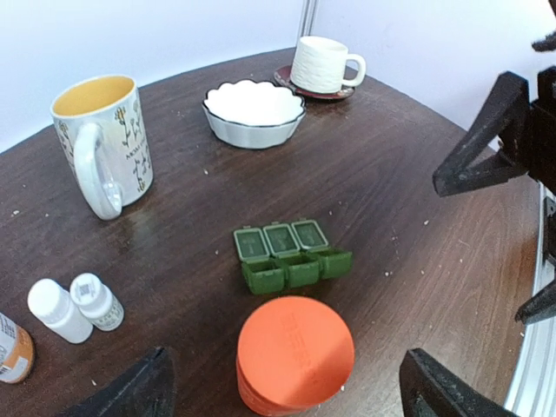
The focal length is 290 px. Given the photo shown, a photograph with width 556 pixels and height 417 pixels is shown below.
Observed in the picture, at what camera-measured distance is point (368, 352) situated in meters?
0.221

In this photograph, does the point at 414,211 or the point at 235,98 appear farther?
the point at 235,98

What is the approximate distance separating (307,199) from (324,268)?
0.113m

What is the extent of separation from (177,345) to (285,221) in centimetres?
16.1

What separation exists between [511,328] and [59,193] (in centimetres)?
54.9

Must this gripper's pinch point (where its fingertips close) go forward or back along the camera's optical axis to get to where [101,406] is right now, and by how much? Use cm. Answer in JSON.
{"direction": "back", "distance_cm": 4.0}

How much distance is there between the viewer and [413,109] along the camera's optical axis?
1.811 feet

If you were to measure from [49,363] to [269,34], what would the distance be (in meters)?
0.788

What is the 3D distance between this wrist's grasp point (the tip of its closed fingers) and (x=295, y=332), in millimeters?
29

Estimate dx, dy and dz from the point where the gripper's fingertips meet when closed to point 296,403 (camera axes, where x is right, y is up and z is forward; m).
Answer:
(0.003, -0.022, 0.008)

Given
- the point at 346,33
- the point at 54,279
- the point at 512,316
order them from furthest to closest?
the point at 346,33, the point at 512,316, the point at 54,279

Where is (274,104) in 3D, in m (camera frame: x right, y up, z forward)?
(-0.016, 0.170, 0.420)

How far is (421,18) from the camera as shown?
0.526 metres

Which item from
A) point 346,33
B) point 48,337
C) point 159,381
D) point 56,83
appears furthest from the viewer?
point 346,33

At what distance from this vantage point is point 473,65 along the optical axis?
502 millimetres

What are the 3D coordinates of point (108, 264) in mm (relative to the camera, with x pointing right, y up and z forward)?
(-166, -44, 238)

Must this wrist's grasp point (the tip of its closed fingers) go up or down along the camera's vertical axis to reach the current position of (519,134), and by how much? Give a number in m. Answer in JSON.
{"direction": "up", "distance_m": 0.100}

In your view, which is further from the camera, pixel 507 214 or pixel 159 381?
pixel 507 214

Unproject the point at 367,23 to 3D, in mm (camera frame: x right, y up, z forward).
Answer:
(211, 502, 626)

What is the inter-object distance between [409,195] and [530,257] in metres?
0.215

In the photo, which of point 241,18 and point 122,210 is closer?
point 122,210

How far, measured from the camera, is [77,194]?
0.933 ft

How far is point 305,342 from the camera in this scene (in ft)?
0.391

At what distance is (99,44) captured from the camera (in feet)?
1.222

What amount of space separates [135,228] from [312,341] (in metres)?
0.225

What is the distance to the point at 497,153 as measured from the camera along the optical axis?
0.488 ft

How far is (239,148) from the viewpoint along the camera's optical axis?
373 millimetres
